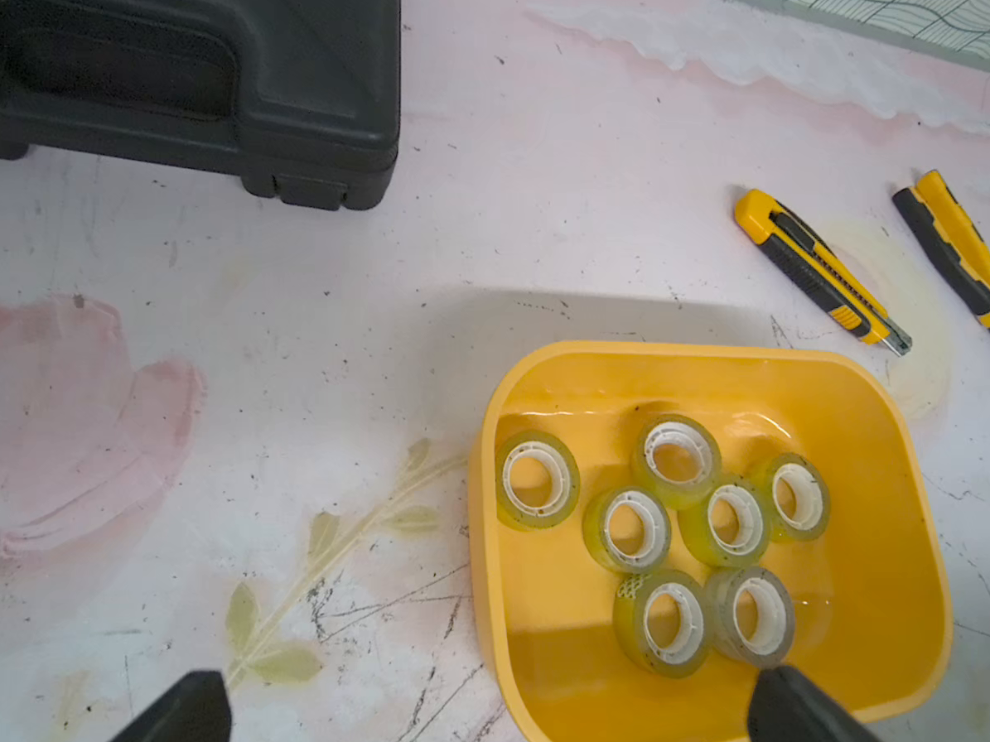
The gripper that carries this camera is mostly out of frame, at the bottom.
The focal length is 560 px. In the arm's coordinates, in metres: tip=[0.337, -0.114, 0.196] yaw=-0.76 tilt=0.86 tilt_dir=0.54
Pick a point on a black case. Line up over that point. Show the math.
Black case: pixel (188, 34)
Spot straight below the gripper: (376, 639)
Gap right in the picture ~ -0.103 m
Gap up in the picture ~ 0.230 m
Picture right, in the arm's axes = (cos(yaw), sin(yaw)) = (cos(-0.76), sin(-0.76)) = (0.725, -0.689)
Picture up, in the arm's axes = (-sin(yaw), cos(yaw)) = (0.689, 0.725)
Move = gap right * picture right + gap up * picture up = -0.103 * (0.725, -0.689) + 0.230 * (0.689, 0.725) = (0.084, 0.238) m
New position = tip + move = (0.337, -0.114) + (0.084, 0.238) = (0.421, 0.124) m
Length of the move = sqrt(0.084**2 + 0.238**2) = 0.252 m
Lined up already (within 0.02 m)? 0.252 >= 0.02, so no
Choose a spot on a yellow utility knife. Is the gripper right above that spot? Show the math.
Yellow utility knife: pixel (784, 238)
Spot straight below the gripper: (376, 639)
Gap right in the picture ~ 0.254 m
Gap up in the picture ~ 0.232 m
Picture right, in the arm's axes = (cos(yaw), sin(yaw)) = (cos(-0.76), sin(-0.76)) = (0.725, -0.689)
Picture up, in the arm's axes = (-sin(yaw), cos(yaw)) = (0.689, 0.725)
Move = gap right * picture right + gap up * picture up = 0.254 * (0.725, -0.689) + 0.232 * (0.689, 0.725) = (0.344, -0.007) m
New position = tip + move = (0.337, -0.114) + (0.344, -0.007) = (0.681, -0.121) m
Length of the move = sqrt(0.344**2 + (-0.007)**2) = 0.344 m
Lined up (within 0.02 m)? 0.344 >= 0.02, so no
